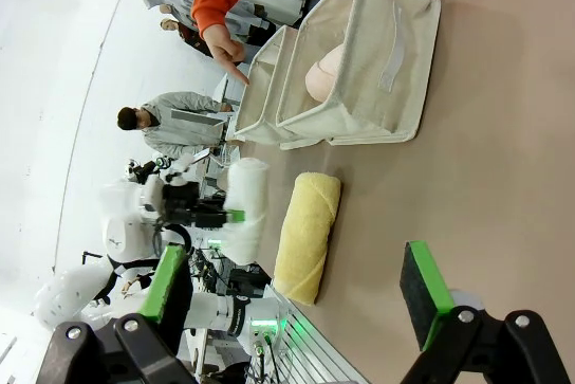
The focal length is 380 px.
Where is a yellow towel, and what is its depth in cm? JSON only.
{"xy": [314, 204], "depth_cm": 61.2}
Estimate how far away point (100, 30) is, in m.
4.322
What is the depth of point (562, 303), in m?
0.239
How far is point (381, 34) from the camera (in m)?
0.462
